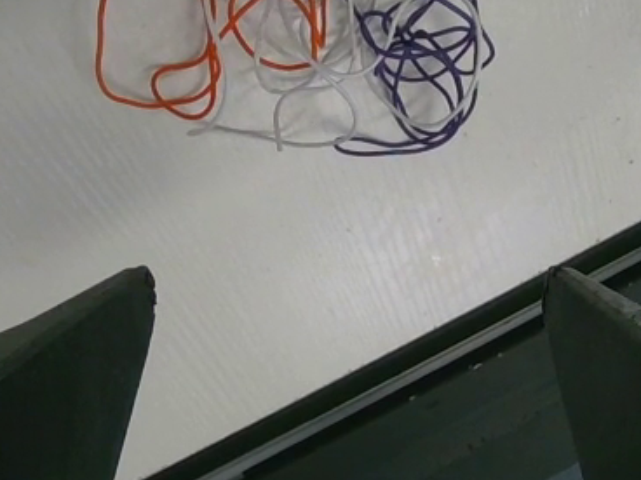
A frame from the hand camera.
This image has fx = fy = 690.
- Along the viewing direction, how far away is the point at (317, 39)?
[A] 15.6 cm
[B] 26.1 cm
[C] 43.6 cm
- B
- depth from camera for the point at (117, 381)
[A] 7.0 cm
[B] 23.9 cm
[C] 12.9 cm
[D] 3.8 cm
- C
- What's the depth of the point at (415, 105) in this frame?
[A] 15.1 cm
[B] 4.1 cm
[C] 29.1 cm
[D] 7.9 cm
- C
- What's the depth to the point at (225, 20)?
[A] 45.6 cm
[B] 25.0 cm
- B
- Looking at this photo, what's the depth of the point at (84, 367)?
[A] 7.3 cm
[B] 17.8 cm
[C] 11.4 cm
[D] 4.7 cm
- C
- Of the point at (357, 87) and the point at (624, 134), which sits deeper in the scene?
[A] the point at (357, 87)
[B] the point at (624, 134)
- B
- What's the distance between the point at (624, 134) and the point at (317, 39)?
[A] 4.5 cm
[B] 33.5 cm
[C] 17.1 cm
[D] 8.7 cm
- C
- dist the point at (117, 381) to the point at (357, 87)?
[A] 18.2 cm
[B] 30.5 cm
[C] 51.1 cm
[D] 85.7 cm
- A
